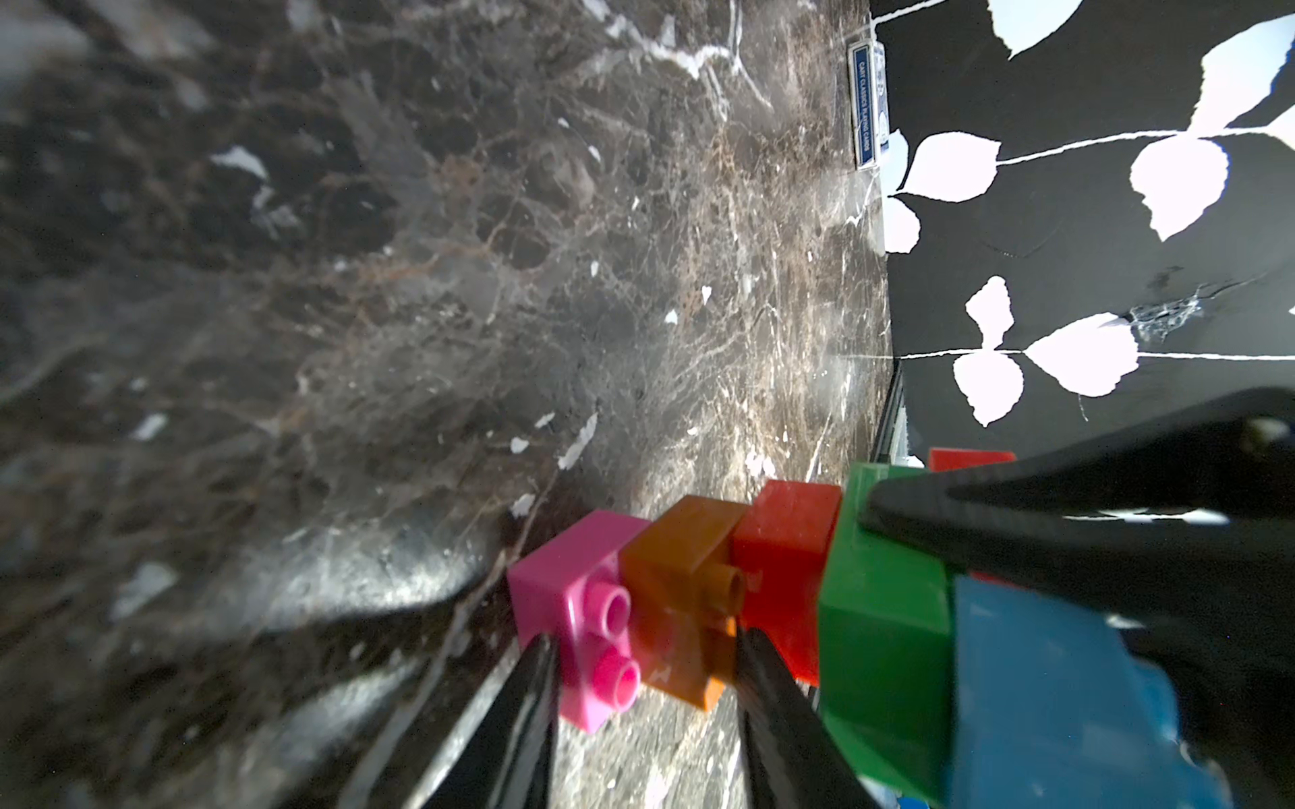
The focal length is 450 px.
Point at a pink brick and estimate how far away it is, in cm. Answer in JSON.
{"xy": [564, 585], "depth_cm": 9.2}
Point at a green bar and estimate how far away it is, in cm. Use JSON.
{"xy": [883, 596], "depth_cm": 7.4}
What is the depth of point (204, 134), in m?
0.061
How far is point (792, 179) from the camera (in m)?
0.265
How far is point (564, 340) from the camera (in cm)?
11.6
